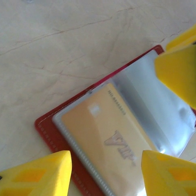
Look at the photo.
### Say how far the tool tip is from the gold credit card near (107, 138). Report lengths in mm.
~35 millimeters.

